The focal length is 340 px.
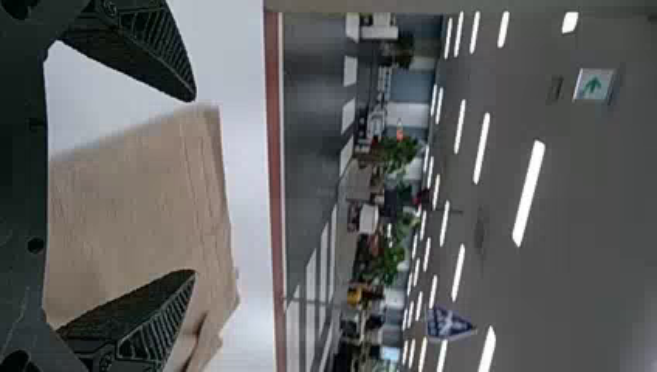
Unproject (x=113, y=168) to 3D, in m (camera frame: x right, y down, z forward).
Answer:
(-0.184, -0.014, 0.285)

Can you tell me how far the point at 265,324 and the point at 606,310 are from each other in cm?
288.0

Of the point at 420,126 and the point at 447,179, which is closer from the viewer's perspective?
the point at 447,179

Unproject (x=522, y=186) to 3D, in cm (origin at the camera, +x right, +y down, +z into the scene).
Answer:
(247.8, 2.8, 425.6)

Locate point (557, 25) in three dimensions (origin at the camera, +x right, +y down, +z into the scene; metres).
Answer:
(2.550, -1.777, 3.708)

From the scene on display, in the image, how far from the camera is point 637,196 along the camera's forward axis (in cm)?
225.2

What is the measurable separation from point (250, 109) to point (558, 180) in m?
3.699

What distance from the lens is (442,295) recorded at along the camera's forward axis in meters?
8.205

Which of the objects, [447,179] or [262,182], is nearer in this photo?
[262,182]

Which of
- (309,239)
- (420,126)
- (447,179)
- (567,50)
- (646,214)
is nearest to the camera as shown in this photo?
(646,214)

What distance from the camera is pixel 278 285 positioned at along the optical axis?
3597mm

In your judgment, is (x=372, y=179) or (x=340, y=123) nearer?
(x=340, y=123)

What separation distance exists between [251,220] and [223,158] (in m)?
0.151

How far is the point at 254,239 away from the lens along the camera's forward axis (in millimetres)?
611

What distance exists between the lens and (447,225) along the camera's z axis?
8608 mm

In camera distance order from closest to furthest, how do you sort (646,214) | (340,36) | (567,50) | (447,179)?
(646,214), (567,50), (340,36), (447,179)

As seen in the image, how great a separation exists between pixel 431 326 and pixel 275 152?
2.243 m

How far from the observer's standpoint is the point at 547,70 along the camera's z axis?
3.827 m

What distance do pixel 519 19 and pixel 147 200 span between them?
6.075m

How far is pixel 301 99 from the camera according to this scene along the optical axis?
3.726 meters

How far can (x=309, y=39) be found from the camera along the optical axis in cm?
382.8

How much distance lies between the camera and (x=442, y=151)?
10.634 meters

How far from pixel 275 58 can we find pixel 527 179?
3.226m
